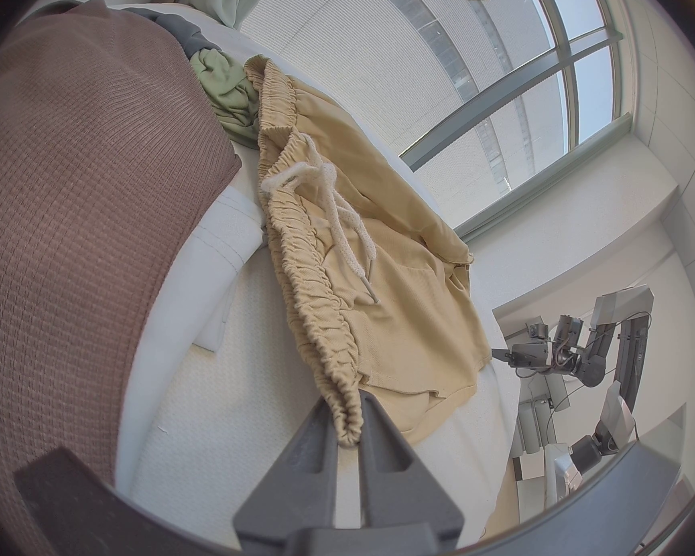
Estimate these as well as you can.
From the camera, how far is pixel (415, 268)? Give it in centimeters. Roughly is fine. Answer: 23 cm
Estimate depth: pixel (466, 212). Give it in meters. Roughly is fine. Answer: 1.80 m
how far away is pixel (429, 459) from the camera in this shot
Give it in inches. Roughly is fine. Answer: 4 in
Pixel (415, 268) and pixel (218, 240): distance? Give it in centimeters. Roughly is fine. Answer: 20 cm
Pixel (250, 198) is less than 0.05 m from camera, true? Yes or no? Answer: no
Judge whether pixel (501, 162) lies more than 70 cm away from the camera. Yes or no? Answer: yes
